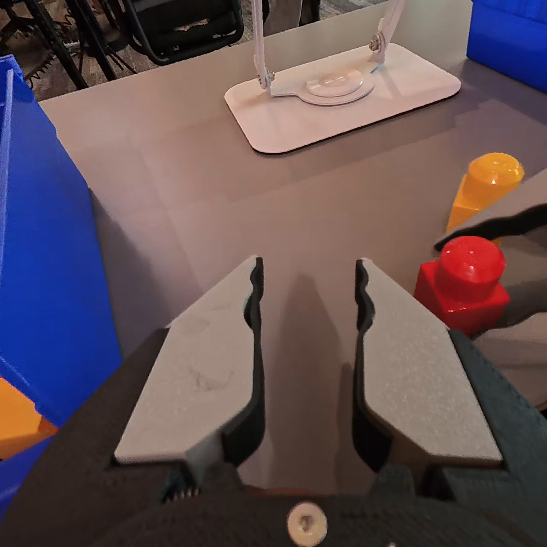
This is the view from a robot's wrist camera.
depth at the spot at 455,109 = 31.1 cm
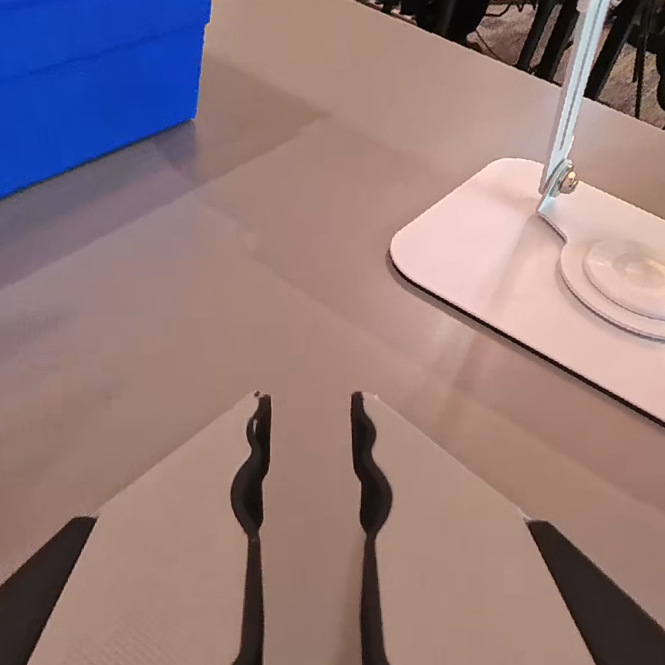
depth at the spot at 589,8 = 26.7 cm
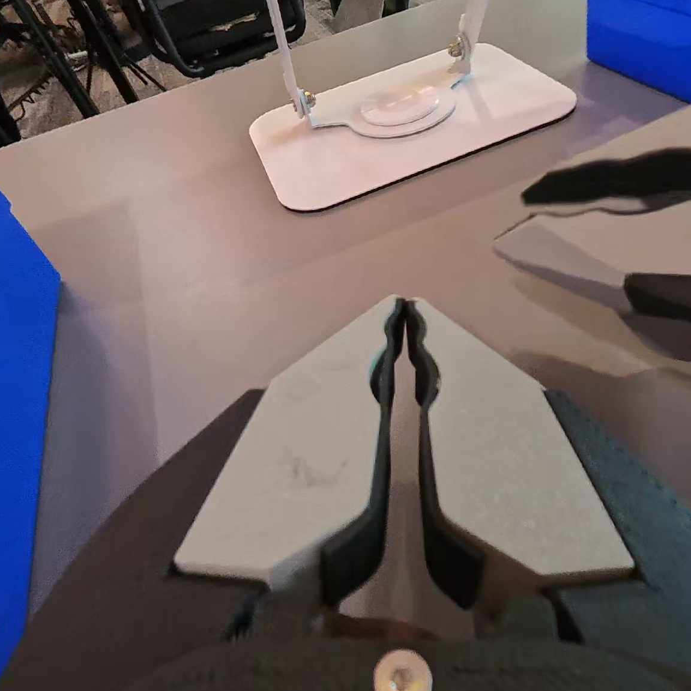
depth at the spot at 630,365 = 18.9 cm
